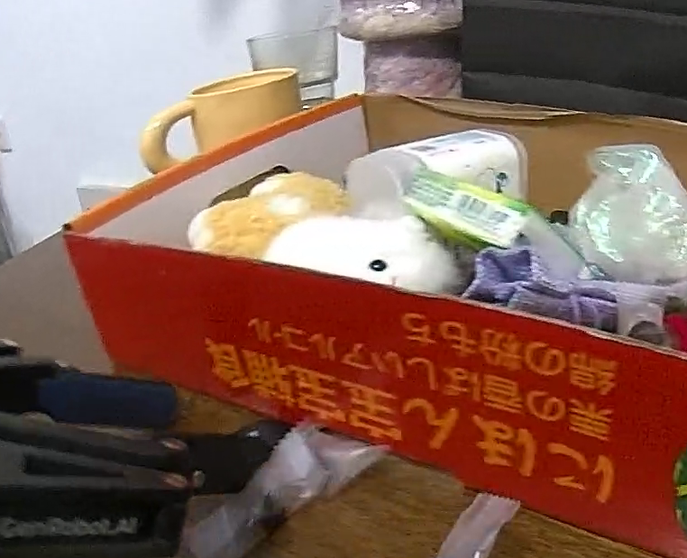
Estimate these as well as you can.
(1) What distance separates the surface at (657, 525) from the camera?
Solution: 157 mm
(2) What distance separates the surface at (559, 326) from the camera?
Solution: 150 mm
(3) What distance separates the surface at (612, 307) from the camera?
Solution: 237 mm
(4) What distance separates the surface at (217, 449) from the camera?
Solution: 197 mm
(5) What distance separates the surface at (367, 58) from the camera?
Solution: 610 mm
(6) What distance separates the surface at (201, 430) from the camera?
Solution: 251 mm
